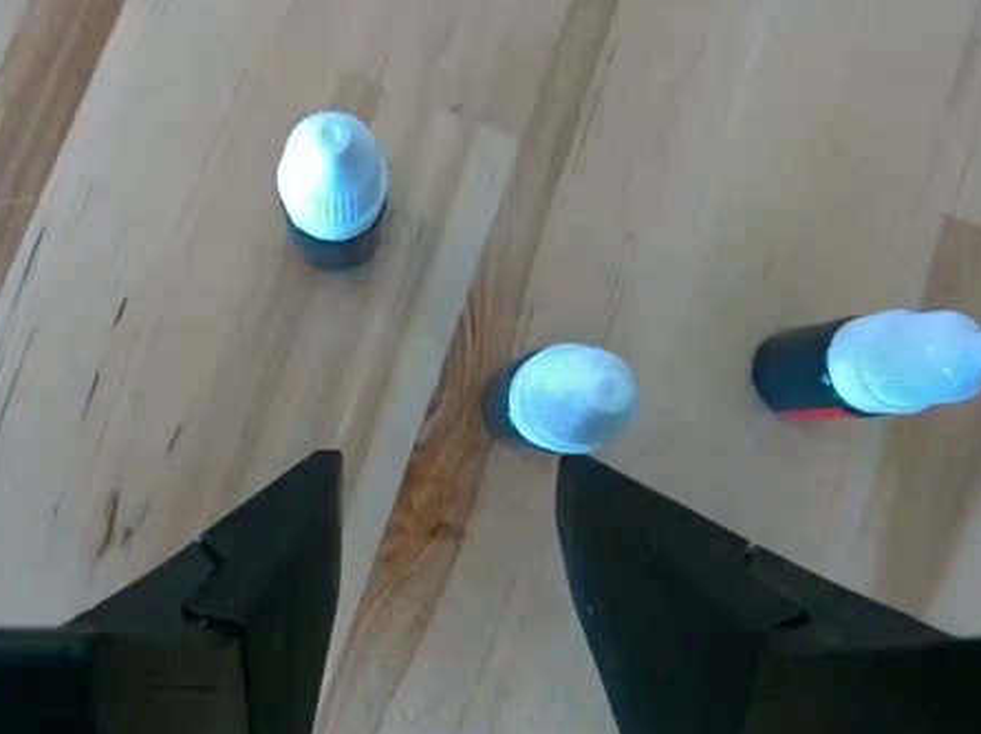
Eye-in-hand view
If the bottle @ [900, 360] had to go to where the white cap @ [331, 175] is, what would the move be in the camera's left/right, up/down and forward/back directions? Measure in inches. -> left by 3.6, up by 1.1, back by 0.3
Is the white cap @ [331, 175] more than 2 inches in width? -> nope
